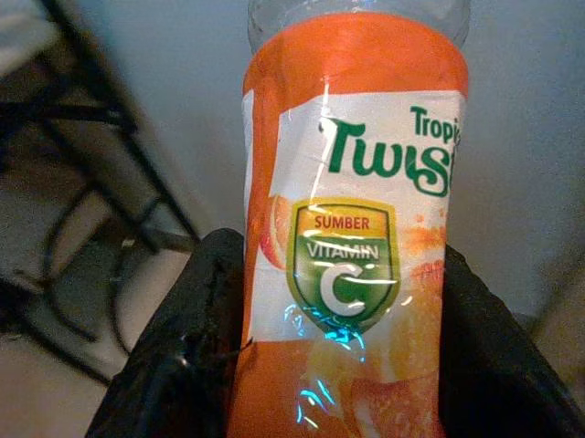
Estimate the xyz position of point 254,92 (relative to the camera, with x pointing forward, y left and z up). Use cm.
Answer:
(7.2, 0.7, 2.4)

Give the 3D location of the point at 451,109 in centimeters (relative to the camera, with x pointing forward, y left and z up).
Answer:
(6.6, -2.9, 1.9)

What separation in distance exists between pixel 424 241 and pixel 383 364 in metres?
0.022

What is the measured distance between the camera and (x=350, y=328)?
0.197 ft

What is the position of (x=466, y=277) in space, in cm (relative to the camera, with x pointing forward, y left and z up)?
(7.1, -3.4, -1.2)

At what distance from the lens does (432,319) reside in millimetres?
63

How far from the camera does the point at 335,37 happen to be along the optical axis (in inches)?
2.52

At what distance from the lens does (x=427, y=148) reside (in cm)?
6.4

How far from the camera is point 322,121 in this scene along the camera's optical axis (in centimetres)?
6.2

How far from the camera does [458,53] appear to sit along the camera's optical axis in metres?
0.069

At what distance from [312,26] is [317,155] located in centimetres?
2.3

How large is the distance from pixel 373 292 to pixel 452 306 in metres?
0.018

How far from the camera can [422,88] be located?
0.211ft

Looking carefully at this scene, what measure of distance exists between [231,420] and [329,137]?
5.0 centimetres

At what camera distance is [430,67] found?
6.5cm

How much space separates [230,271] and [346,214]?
2.6cm

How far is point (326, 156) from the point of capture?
2.47 inches
